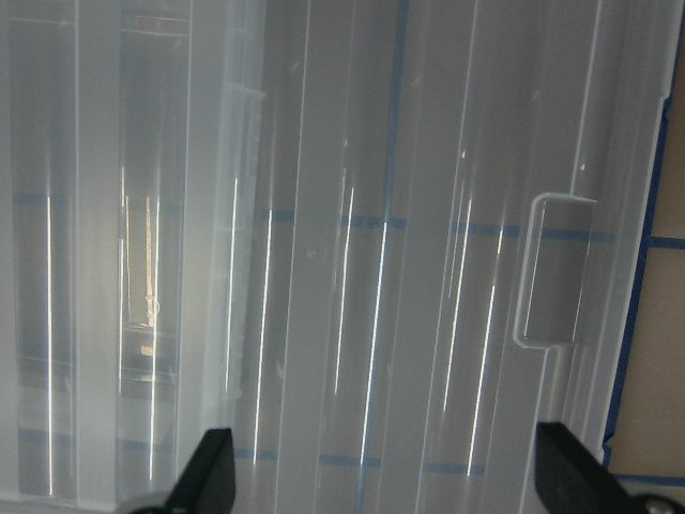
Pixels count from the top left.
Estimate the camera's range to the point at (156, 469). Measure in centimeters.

49 centimeters, roughly.

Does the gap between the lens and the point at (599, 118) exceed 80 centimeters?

No

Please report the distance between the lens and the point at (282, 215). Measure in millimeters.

It's roughly 453 millimeters from the lens.

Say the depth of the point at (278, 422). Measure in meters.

Approximately 0.49 meters.

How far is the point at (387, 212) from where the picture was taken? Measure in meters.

Estimated at 0.45 meters.

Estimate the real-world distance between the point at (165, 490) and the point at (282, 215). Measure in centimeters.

Approximately 30 centimeters.

